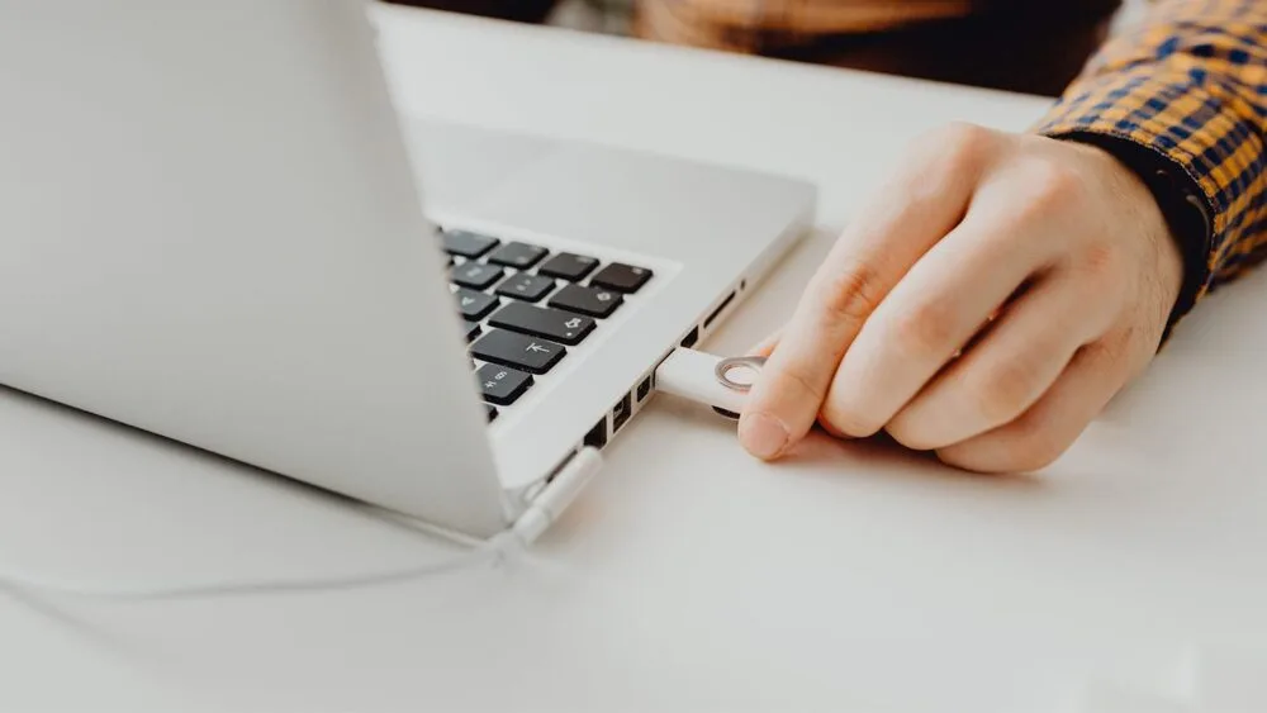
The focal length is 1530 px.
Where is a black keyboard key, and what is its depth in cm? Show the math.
Position in the image: (544, 322)
Edge pixels: (493, 314), (592, 331)
Span in pixels = sqrt((592 - 493)^2 + (331 - 314)^2) = 100 px
True span: about 2.9 cm
Distance from the camera = focal length * true span / span in pixels = 1530 * 2.9 / 100 = 44.4 cm
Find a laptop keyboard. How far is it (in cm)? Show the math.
Position in the image: (528, 307)
Edge pixels: (465, 324), (650, 271)
Span in pixels = sqrt((650 - 465)^2 + (324 - 271)^2) = 192 px
True span: about 5.7 cm
Distance from the camera = focal length * true span / span in pixels = 1530 * 5.7 / 192 = 45.4 cm
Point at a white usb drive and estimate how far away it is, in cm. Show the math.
Position in the image: (708, 379)
Edge pixels: (655, 372), (753, 383)
Span in pixels = sqrt((753 - 655)^2 + (383 - 372)^2) = 99 px
True span: about 2.8 cm
Distance from the camera = focal length * true span / span in pixels = 1530 * 2.8 / 99 = 43.3 cm
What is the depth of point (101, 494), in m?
0.410
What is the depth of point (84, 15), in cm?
32.8
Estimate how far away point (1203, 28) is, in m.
0.543
